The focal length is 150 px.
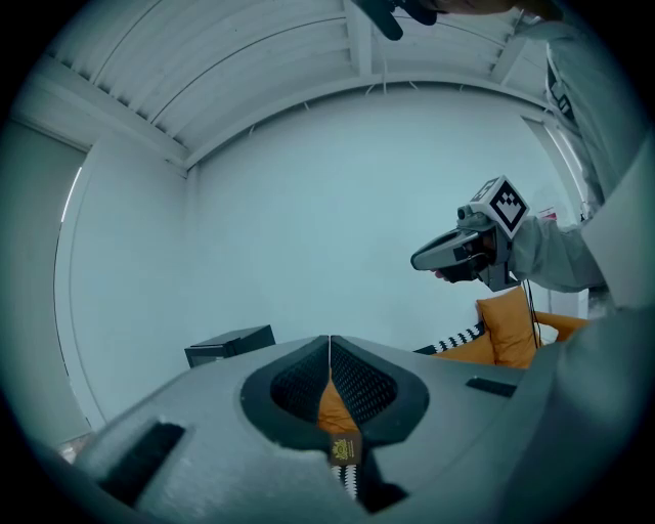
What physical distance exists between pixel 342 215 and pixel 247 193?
0.77m

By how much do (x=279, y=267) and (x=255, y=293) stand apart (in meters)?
0.25

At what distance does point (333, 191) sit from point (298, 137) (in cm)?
62.8

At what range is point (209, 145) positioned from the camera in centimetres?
103.5

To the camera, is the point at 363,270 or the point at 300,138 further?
the point at 300,138

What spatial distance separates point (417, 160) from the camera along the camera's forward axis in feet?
2.89

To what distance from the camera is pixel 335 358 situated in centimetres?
9.6

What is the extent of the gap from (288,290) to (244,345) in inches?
15.88

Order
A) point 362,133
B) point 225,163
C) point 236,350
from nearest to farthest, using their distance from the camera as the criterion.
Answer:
1. point 236,350
2. point 362,133
3. point 225,163

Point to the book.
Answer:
[343,449]

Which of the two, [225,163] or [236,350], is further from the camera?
[225,163]

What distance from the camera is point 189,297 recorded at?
0.95m

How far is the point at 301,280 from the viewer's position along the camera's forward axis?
3.038ft

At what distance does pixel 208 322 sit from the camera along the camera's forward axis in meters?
1.01

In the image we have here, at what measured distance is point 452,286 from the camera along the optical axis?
2.524 feet

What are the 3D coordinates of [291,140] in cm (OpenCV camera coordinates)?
(-30.1, -98.4, 105.6)

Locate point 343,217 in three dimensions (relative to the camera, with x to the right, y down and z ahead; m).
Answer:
(0.094, -0.268, 0.924)

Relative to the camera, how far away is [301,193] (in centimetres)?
98.6
